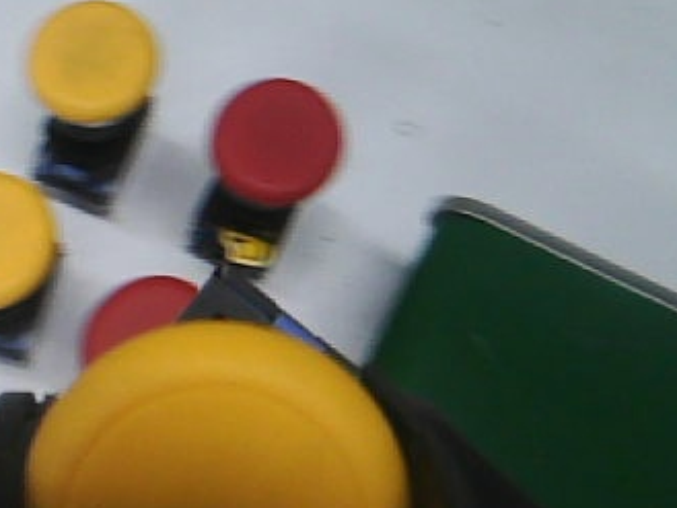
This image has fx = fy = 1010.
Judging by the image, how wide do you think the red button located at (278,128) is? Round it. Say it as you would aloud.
three centimetres
